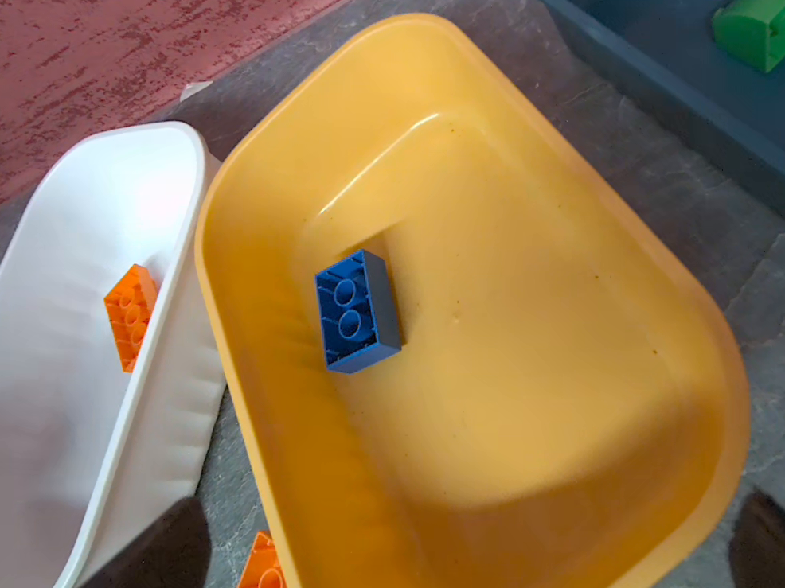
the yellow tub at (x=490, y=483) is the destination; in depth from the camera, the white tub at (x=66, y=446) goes closer
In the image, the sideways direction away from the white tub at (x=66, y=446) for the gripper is right.
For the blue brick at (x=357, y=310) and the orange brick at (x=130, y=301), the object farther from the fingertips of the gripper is the orange brick.
